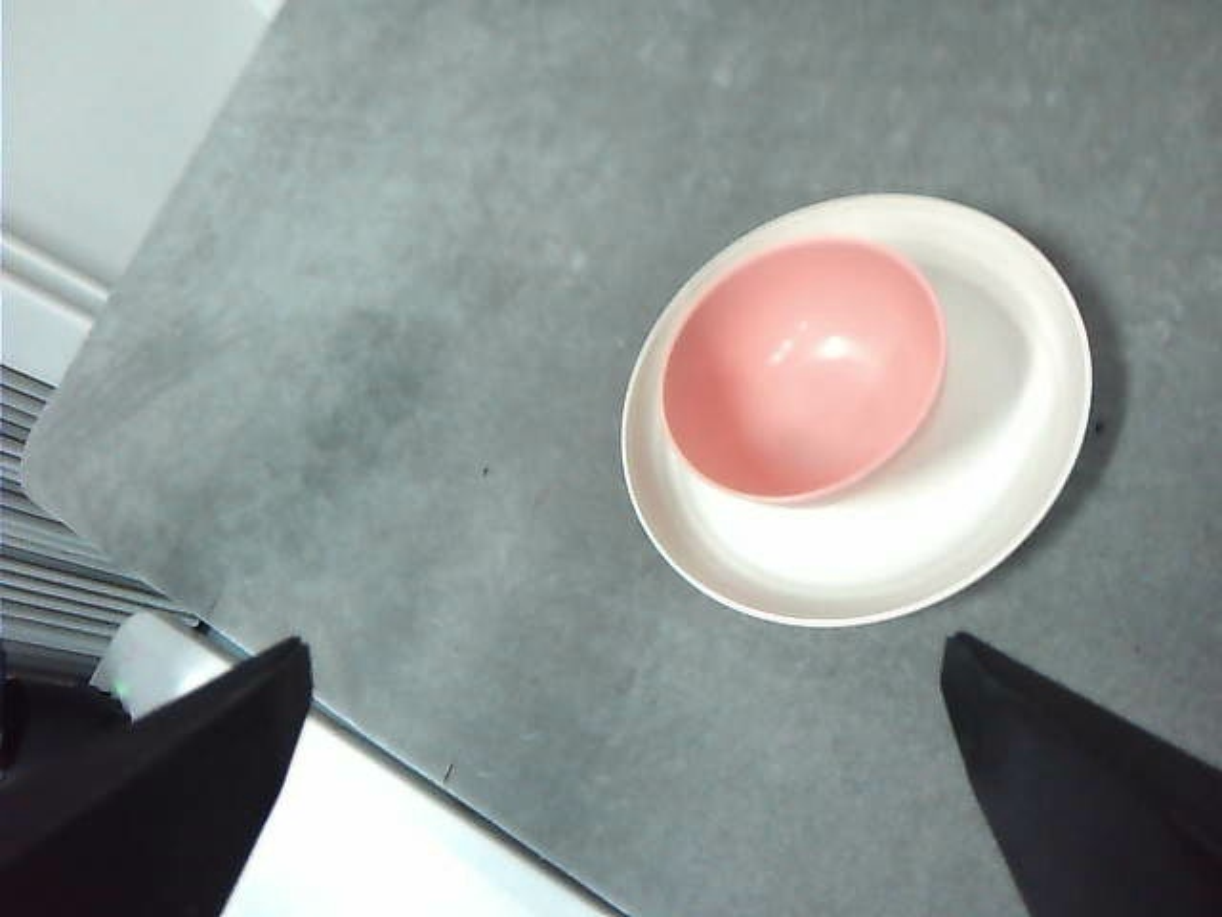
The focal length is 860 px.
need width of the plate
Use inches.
It's about 7.9 inches across.
